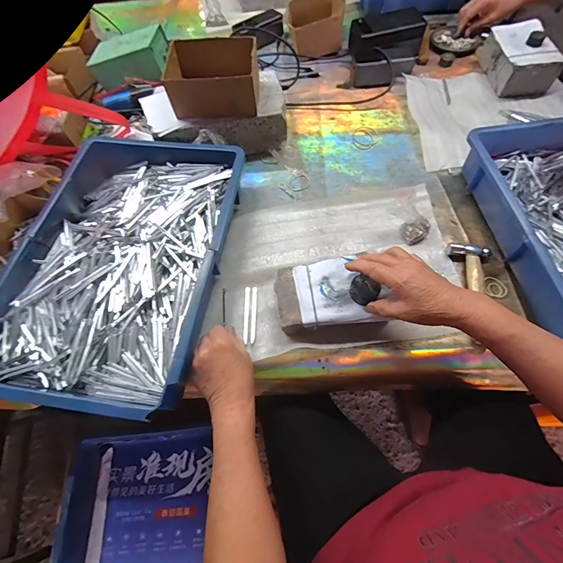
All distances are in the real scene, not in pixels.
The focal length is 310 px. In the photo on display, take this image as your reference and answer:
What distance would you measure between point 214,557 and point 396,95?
2.657 feet

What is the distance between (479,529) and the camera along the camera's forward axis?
8.95 inches

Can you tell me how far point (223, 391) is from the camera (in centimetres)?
34.5

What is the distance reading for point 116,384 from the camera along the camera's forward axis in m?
0.377

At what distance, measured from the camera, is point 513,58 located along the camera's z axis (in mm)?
598

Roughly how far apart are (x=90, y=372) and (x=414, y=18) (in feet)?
2.987

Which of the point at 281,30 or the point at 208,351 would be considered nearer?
the point at 208,351

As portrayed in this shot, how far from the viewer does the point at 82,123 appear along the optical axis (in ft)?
2.017

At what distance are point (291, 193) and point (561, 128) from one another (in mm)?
446

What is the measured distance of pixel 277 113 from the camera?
54.2 cm

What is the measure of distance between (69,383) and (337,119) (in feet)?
2.139

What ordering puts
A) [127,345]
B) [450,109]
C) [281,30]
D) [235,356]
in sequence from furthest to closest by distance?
1. [281,30]
2. [450,109]
3. [127,345]
4. [235,356]

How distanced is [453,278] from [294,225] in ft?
0.851

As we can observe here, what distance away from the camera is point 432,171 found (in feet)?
1.840

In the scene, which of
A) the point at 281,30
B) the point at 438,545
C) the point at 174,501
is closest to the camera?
the point at 438,545

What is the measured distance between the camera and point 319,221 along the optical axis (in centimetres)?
51.4

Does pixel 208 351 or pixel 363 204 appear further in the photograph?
pixel 363 204

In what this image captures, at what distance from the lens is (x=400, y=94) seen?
2.155 feet

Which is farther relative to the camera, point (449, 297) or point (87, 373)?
point (87, 373)

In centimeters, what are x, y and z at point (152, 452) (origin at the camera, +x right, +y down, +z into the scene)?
(-25.4, 33.8, 60.3)

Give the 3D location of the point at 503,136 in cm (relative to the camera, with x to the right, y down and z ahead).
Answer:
(36.5, -23.9, 50.1)

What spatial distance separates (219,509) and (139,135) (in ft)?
2.158

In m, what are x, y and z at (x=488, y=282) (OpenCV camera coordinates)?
(0.310, 0.001, 0.456)
